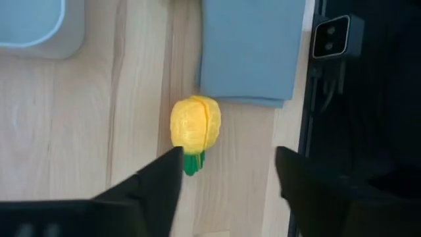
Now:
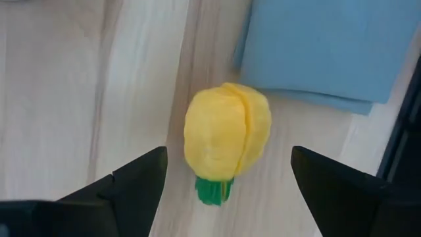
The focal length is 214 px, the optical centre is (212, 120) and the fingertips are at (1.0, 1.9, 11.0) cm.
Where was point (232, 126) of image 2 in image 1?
[198, 118]
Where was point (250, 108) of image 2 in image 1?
[207, 108]
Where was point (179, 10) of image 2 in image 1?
[158, 56]
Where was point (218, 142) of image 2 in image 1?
[191, 128]
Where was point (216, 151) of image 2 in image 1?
[190, 134]
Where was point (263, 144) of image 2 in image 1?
[217, 128]
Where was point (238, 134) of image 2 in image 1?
[202, 123]
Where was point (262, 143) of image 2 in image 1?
[217, 127]
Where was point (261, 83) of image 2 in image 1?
[213, 92]
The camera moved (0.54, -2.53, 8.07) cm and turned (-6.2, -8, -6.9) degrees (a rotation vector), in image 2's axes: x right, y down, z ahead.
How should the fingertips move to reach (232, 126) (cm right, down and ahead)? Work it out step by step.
Same point in image 1: (198, 118)
Lens distortion: small
Corrected for the turn = (198, 118) rotated by (6.2, 8, 6.9) degrees = (230, 95)
Disparity in y = 95 - 126 = -31 px
Pixels from centre = 95 - 120 = -25 px
Depth = (focal length * move down - pixels from centre * move ahead) / disparity = (214 * (-2.53) - (-25) * 8.07) / (-31) = (-541.42 - (-201.75)) / (-31) = -339.67 / (-31) = 11.0 cm
Right of the camera = (x - centre x) * depth / focal length = (232 - 212) * 11.0 / 214 = 1.0 cm
Down from the camera = (y - centre y) * depth / focal length = (126 - 120) * 11.0 / 214 = 0.3 cm
From the fingertips = (right, down, depth) - fingertips = (1.0, 0.3, 11.0) - (1.0, 1.9, 11.0) = (0.0, -1.6, 0.0) cm
If I closed now, would that point be between the fingertips? maybe
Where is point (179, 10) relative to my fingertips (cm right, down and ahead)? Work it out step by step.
Same point in image 1: (158, 56)
Lens distortion: small
Corrected for the turn = (158, 56) rotated by (6.2, 8, 6.9) degrees = (197, 27)
Disparity in x = 197 - 179 = 18 px
Pixels from centre = 197 - 212 = -15 px
Depth = (focal length * move right - pixels from centre * move ahead) / disparity = (214 * 0.54 - (-15) * 8.07) / 18 = (115.56 - (-121.05)) / 18 = 236.61 / 18 = 13.1 cm
Right of the camera = (x - centre x) * depth / focal length = (179 - 212) * 13.1 / 214 = -2.0 cm
Down from the camera = (y - centre y) * depth / focal length = (10 - 120) * 13.1 / 214 = -6.7 cm
From the fingertips = (right, down, depth) - fingertips = (-2.0, -6.7, 13.1) - (1.0, 1.9, 11.0) = (-3.0, -8.6, 2.1) cm
If I closed now, would that point be between the fingertips? no
